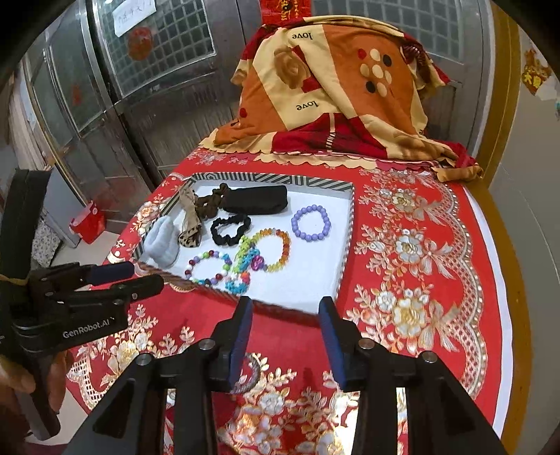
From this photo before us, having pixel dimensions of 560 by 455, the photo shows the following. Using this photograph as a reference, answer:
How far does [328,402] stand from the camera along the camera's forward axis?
0.612ft

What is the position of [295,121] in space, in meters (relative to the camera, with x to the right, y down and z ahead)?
(0.036, -0.332, 0.498)

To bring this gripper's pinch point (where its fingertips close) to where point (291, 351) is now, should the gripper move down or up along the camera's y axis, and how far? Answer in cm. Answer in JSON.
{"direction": "down", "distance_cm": 8.2}

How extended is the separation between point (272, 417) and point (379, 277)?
0.724ft

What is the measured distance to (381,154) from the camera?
0.424 metres

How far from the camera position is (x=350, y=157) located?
44.1 cm

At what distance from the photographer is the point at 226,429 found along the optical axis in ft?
0.574

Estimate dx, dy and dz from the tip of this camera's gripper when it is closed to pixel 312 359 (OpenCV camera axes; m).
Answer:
(0.032, 0.089, 0.091)

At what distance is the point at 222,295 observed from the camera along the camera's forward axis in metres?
0.263

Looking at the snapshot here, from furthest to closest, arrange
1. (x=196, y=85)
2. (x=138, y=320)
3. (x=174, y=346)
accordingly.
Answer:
(x=196, y=85) > (x=138, y=320) > (x=174, y=346)

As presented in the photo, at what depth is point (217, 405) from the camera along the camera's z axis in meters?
0.194

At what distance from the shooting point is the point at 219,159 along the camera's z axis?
52.0cm

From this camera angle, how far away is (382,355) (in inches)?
2.74

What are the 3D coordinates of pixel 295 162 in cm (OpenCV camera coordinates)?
(2.9, -18.9, 45.2)

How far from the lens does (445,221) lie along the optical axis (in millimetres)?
306

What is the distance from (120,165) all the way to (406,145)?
1.445 meters

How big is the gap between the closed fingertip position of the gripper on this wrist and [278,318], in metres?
0.135

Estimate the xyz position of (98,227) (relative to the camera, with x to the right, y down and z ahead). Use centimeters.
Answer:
(-208.4, -23.5, 177.7)

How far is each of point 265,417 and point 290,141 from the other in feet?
1.741

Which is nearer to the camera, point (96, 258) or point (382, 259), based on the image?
point (382, 259)

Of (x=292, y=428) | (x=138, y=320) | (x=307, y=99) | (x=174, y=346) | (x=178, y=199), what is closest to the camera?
(x=292, y=428)

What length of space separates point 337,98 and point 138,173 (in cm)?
121.2

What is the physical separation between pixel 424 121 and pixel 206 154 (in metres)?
0.653

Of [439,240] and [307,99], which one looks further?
[307,99]

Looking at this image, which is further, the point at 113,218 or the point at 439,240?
the point at 113,218

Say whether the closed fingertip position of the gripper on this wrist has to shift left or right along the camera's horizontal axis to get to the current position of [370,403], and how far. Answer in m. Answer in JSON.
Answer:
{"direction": "right", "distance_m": 0.025}

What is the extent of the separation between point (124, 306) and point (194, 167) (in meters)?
0.502
